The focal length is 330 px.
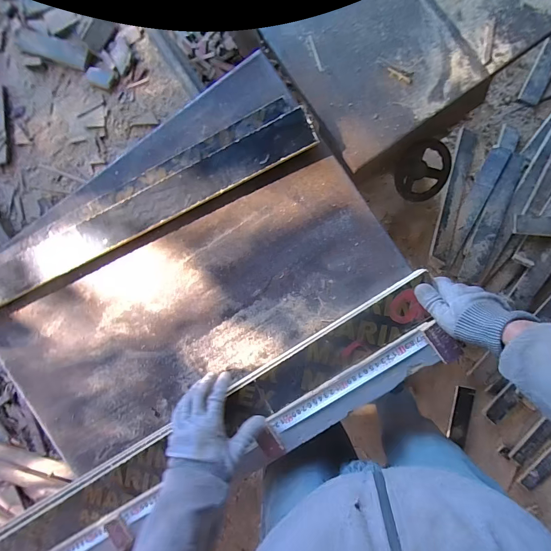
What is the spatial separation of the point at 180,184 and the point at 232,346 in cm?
28.8

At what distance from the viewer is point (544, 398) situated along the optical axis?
0.343 meters

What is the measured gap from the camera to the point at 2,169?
2.173 ft

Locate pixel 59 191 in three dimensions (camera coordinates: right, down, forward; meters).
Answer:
(-0.433, -0.168, 0.663)

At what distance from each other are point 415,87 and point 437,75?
37 millimetres

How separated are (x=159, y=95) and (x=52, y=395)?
59.0cm

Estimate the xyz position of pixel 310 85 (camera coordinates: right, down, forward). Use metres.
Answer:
(0.058, -0.310, 0.540)

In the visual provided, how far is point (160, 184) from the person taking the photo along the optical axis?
543mm

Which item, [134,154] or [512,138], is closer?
[134,154]

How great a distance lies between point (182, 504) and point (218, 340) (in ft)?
0.799

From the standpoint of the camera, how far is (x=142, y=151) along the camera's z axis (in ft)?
1.866

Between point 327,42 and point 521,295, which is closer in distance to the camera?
point 327,42

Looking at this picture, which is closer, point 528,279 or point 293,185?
point 293,185

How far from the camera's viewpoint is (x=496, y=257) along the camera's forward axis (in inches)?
45.74

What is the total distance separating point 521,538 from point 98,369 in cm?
64.2

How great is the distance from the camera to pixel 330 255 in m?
0.553

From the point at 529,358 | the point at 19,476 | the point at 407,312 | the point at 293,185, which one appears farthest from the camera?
the point at 19,476

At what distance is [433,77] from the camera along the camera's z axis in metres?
0.525

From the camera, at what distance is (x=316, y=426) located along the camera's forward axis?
509 mm

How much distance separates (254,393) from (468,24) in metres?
0.669

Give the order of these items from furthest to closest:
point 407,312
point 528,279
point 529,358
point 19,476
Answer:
point 19,476, point 528,279, point 407,312, point 529,358

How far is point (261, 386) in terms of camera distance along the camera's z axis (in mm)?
533

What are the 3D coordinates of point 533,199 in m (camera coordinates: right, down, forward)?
(0.883, -0.259, 1.130)
